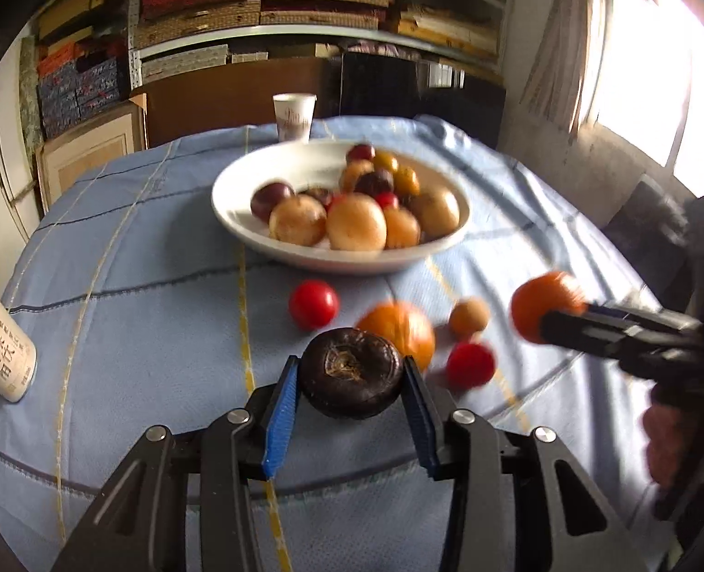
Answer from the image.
From the lens, the white fruit bowl at (340, 263) is about eighteen centimetres away.
Of the surface at (402, 286) and the surface at (449, 443), the camera is farther from the surface at (402, 286).
Comparing how far the surface at (315, 227) and the surface at (190, 393) are from the camera, the nearer is the surface at (190, 393).
Relative to the camera, the surface at (450, 494) sits at a depth of eleven centimetres.
